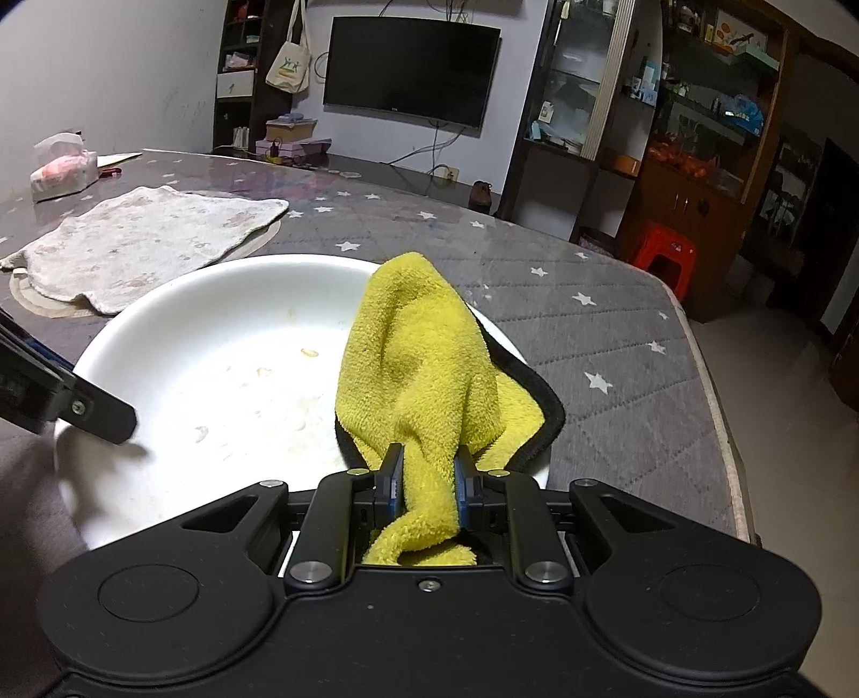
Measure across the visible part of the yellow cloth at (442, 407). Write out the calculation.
Real span ≈ 7.7 cm
Endpoints: (343, 426), (527, 392)
Apparent span = √((527 - 343)² + (426 - 392)²) = 187 px
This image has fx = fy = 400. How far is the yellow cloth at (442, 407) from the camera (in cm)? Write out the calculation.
Depth = focal length × real span / apparent span = 400 × 7.7 / 187 = 16.5 cm
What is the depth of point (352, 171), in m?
2.02
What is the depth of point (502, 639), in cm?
4.2
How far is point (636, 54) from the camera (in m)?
1.34
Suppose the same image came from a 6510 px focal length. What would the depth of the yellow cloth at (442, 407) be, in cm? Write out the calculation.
Depth = focal length × real span / apparent span = 6510 × 7.7 / 187 = 268.1 cm
